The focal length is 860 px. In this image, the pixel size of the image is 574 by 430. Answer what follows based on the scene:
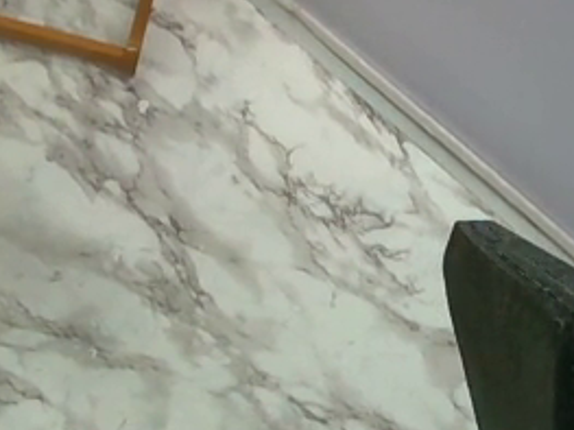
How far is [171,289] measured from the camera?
1.972ft

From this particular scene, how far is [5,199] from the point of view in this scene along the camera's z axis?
0.591m

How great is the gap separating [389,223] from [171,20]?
241 mm

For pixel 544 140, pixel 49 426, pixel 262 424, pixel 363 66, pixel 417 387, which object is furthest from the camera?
pixel 363 66

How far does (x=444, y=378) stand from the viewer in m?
0.636

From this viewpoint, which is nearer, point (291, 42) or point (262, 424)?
point (262, 424)

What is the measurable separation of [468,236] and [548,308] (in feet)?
0.115

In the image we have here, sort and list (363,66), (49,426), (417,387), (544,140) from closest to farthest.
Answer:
(49,426)
(417,387)
(544,140)
(363,66)

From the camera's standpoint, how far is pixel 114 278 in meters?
0.592

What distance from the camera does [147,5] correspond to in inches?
25.36

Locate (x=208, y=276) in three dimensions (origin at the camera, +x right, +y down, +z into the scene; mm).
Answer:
(-56, 42, 613)

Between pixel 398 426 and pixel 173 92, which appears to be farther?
pixel 173 92

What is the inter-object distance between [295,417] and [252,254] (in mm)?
118

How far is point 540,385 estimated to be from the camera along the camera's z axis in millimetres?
113

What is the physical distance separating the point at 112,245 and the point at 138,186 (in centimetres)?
5.0

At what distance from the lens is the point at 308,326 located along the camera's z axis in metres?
0.620

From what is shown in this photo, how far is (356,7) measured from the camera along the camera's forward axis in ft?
2.331

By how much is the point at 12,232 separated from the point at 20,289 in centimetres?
4.1

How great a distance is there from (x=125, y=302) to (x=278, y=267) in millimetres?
115

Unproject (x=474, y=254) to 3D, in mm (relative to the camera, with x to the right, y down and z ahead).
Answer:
(29, 6, 138)

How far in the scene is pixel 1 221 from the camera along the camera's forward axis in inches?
22.99

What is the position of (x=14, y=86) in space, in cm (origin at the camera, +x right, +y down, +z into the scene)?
(-20.5, -9.6, 62.8)
